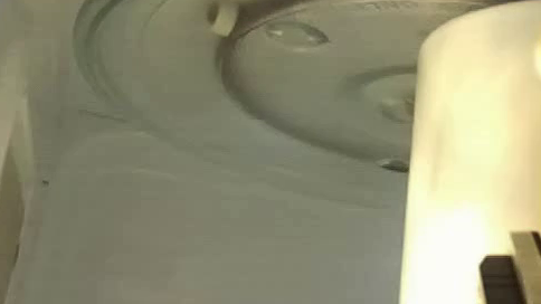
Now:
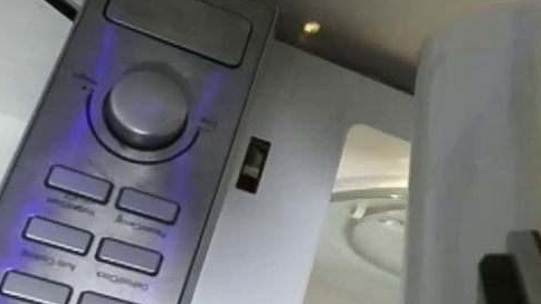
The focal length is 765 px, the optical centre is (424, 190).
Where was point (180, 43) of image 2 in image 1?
out of view
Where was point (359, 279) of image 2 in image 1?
[273, 162]
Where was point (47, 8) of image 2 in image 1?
out of view
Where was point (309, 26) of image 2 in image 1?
out of view
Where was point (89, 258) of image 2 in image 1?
out of view
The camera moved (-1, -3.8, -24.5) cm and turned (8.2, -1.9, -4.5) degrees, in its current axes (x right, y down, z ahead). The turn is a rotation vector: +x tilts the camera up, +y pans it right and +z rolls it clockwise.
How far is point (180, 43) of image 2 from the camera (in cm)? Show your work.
Match in image 1: out of view, so can't triangulate
Depth by eye ~ 33.5 cm
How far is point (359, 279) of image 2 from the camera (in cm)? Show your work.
Match in image 1: (273, 162)
Lens distortion: small
With the camera's turn undone = (273, 162) rotated by (-8.2, 1.9, 4.5) degrees = (297, 261)
Shift in x = 297 - 359 = -62 px
Pixels from centre = 297 - 424 = -127 px
Depth = (focal length * move right - pixels from centre * move ahead) / shift = (765 * (-1) - (-127) * (-24.5)) / (-62) = (-765 - 3111.5) / (-62) = -3876.5 / (-62) = 62.5 cm
